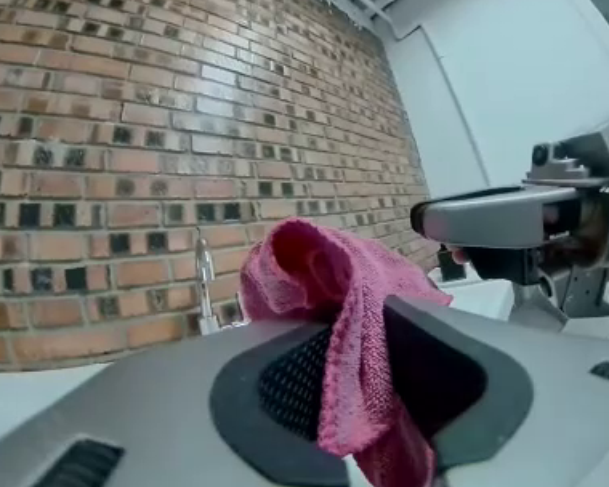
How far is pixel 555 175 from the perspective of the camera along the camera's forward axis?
0.108 metres

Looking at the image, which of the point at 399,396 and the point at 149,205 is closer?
the point at 399,396

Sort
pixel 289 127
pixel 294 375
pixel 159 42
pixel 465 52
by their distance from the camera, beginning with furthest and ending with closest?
pixel 465 52, pixel 289 127, pixel 159 42, pixel 294 375

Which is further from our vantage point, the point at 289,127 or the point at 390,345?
the point at 289,127

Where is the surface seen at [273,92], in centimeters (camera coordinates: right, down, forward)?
(-13.3, -52.4, 75.5)

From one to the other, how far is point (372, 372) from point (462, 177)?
155.4cm

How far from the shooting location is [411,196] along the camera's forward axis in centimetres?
125.5

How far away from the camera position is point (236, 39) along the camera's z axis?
66.9cm

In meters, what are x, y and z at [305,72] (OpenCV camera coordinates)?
(-0.028, -0.710, 0.863)

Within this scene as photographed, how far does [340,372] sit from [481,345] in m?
0.051

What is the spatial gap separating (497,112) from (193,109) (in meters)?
1.533

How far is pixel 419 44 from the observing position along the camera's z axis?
4.022 feet

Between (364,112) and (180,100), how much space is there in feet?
2.934

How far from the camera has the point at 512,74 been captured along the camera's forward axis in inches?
32.74

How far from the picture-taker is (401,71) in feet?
4.565

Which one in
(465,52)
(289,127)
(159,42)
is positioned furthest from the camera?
(465,52)

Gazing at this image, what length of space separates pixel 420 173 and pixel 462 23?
114.1cm

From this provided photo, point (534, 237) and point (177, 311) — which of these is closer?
point (534, 237)

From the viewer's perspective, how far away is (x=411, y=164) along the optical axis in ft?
4.351

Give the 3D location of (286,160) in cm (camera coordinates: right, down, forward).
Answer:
(-6.7, -26.5, 76.3)

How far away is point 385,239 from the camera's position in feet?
3.401

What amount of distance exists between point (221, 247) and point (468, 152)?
1.434 metres

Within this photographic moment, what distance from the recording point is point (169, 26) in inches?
20.69
